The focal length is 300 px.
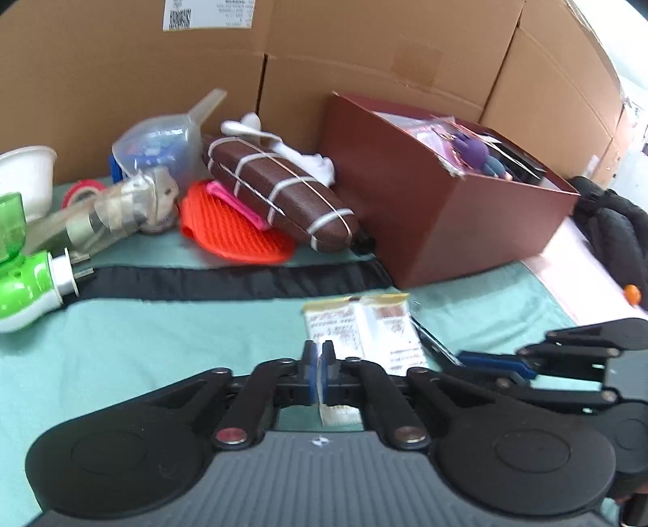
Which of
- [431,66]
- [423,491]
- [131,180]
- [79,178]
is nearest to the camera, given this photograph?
[423,491]

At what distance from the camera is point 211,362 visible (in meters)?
0.150

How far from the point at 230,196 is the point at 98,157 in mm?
157

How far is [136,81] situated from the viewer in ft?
0.617

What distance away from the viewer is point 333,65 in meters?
0.249

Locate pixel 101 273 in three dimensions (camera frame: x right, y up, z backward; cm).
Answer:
(-14.8, 0.1, -16.3)

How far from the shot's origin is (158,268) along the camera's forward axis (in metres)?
0.185

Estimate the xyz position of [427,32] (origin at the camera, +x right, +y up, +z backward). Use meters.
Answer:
(0.122, 0.276, -0.241)

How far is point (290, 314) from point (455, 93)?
363 mm

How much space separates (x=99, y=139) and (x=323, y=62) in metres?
0.233

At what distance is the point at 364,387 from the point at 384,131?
0.192 meters

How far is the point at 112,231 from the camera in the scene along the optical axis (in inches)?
6.31

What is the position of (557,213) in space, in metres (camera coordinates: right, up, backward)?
(0.282, 0.072, -0.268)

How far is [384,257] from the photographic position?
23.9 cm

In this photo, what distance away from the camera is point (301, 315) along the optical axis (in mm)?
190

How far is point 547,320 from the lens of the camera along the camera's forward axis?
24.3 cm

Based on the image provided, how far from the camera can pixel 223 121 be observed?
0.836ft

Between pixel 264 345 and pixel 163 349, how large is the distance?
59 millimetres

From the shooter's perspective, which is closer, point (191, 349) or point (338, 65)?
point (191, 349)

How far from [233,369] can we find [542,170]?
1.362 ft

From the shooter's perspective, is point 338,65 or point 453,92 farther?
point 453,92

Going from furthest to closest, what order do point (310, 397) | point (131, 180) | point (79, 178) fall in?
point (79, 178)
point (131, 180)
point (310, 397)

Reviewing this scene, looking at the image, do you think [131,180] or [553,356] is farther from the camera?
[131,180]
